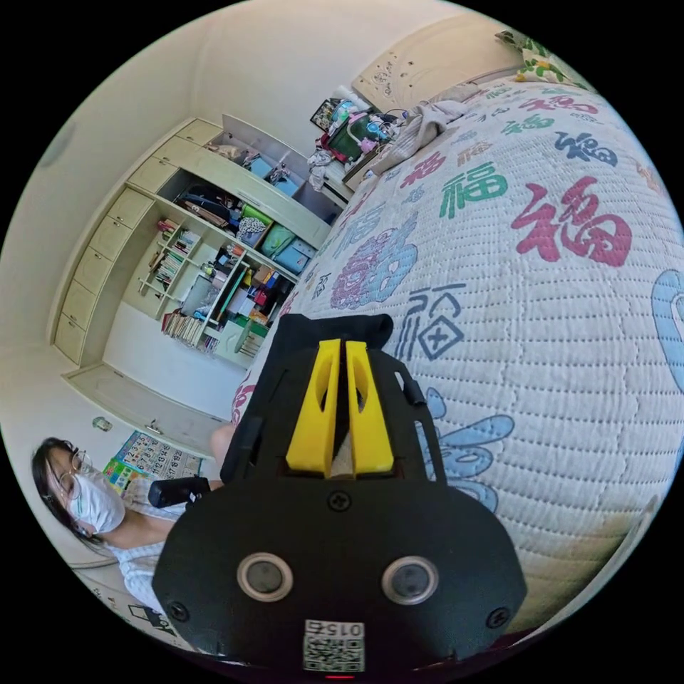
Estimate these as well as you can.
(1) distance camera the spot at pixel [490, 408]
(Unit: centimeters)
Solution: Around 8.9 centimeters.
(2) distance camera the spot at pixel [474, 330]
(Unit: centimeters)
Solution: Approximately 11.4 centimeters.
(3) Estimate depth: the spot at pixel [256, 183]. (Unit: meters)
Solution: Its depth is about 1.724 meters.
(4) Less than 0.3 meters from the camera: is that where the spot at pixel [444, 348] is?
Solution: yes
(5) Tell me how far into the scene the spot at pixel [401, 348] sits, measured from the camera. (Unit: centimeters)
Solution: 16.5 centimeters, roughly.
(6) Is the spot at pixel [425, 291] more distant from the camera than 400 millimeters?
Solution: no
